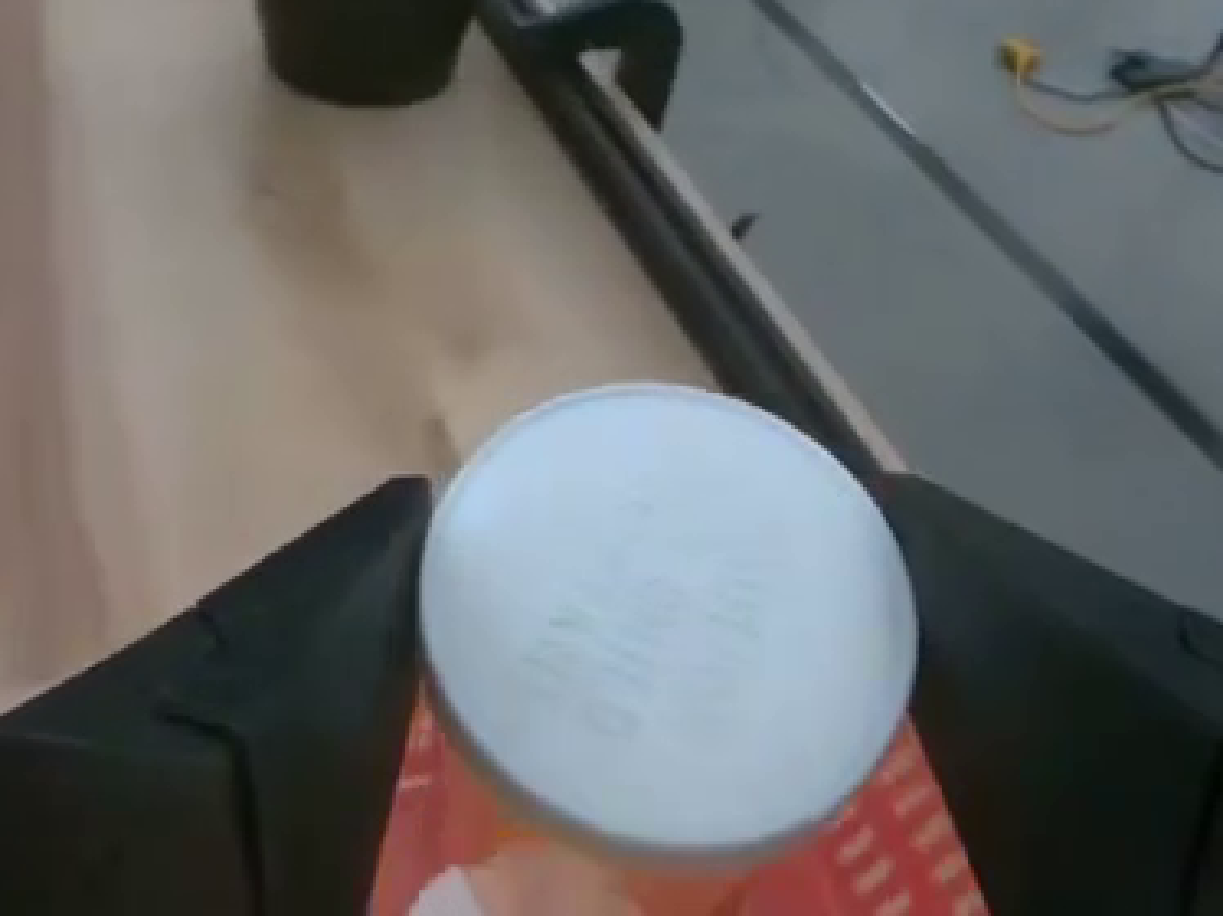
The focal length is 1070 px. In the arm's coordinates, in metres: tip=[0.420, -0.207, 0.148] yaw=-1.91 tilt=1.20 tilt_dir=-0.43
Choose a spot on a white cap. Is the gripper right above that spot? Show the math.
White cap: pixel (668, 623)
Going straight down, the gripper lands at: (658, 517)
Gap right in the image ≈ 0.000 m
Gap up in the image ≈ -0.013 m
Image right, in the arm's axes = (cos(yaw), sin(yaw)) = (cos(-1.91), sin(-1.91)) = (-0.333, -0.943)
Image up, in the arm's axes = (-sin(yaw), cos(yaw)) = (0.943, -0.333)
Move = gap right * image right + gap up * image up = 0.000 * (-0.333, -0.943) + (-0.013) * (0.943, -0.333) = (-0.012, 0.004) m
Target = tip + move = (0.420, -0.207) + (-0.012, 0.004) = (0.408, -0.203) m
Distance to move = sqrt((-0.012)^2 + 0.004^2) = 0.013 m
Lined up (within 0.02 m)? 0.013 < 0.02, so yes
